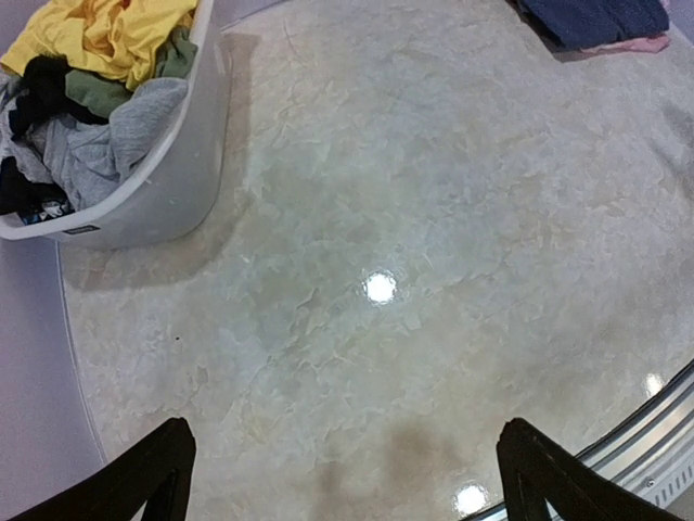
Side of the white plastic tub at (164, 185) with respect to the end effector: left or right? Left
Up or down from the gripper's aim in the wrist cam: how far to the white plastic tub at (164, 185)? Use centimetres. 2.1 cm up
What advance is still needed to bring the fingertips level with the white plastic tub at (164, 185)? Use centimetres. 22.1 cm
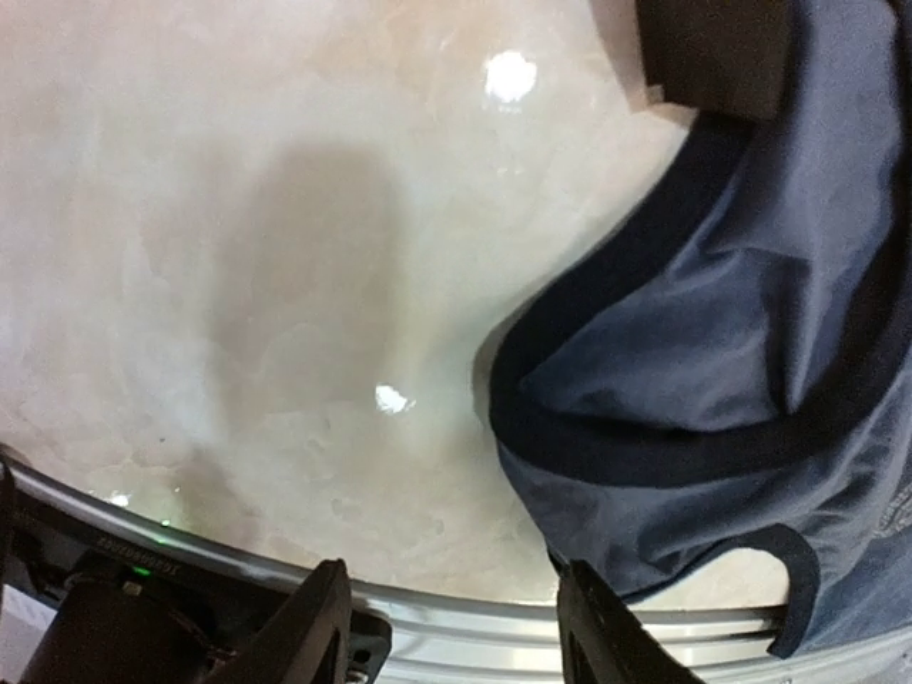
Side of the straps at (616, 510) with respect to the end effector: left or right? Right
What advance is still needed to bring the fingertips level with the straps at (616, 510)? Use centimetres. 3.4 cm
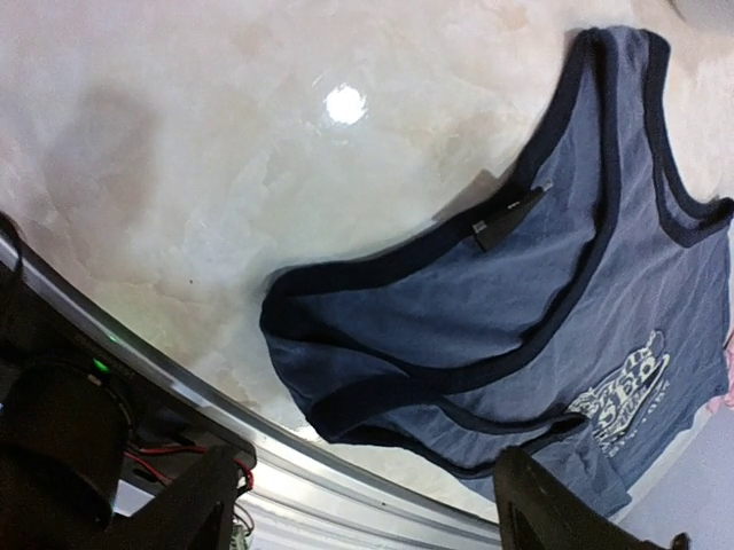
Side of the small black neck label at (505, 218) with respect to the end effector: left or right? Right
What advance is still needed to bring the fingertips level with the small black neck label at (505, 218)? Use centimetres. 10.3 cm
